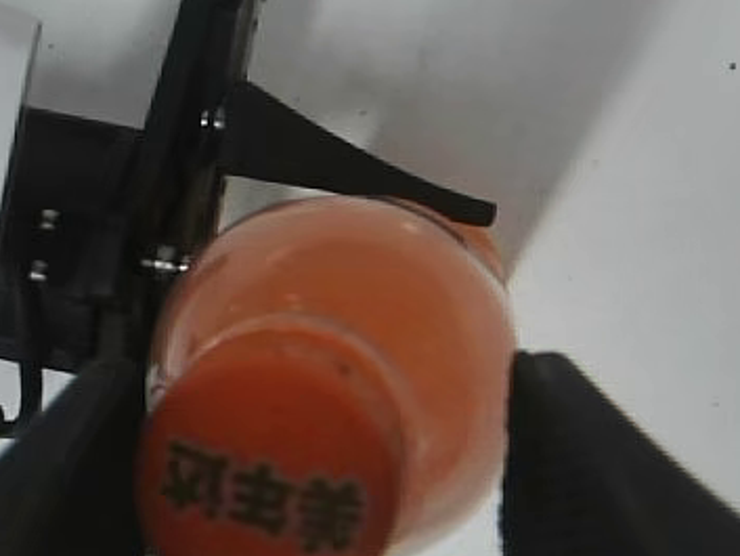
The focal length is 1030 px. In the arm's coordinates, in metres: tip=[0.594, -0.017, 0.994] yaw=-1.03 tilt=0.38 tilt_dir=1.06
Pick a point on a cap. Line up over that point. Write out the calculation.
Cap: at (275, 479)
Going straight down, the gripper lands at: (328, 437)
Error right in the picture: about -0.003 m
Error up in the picture: about 0.002 m
Picture right, in the arm's axes = (cos(yaw), sin(yaw)) = (cos(-1.03), sin(-1.03)) = (0.515, -0.857)
Picture up, in the arm's axes = (-sin(yaw), cos(yaw)) = (0.857, 0.515)
Move = error right * picture right + error up * picture up = -0.003 * (0.515, -0.857) + 0.002 * (0.857, 0.515) = (0.000, 0.004) m
Target = tip + move = (0.594, -0.017) + (0.000, 0.004) = (0.594, -0.013) m
Length of the move = sqrt(0.000^2 + 0.004^2) = 0.004 m
Lined up before the move (within 0.02 m)? 0.004 < 0.02, so yes
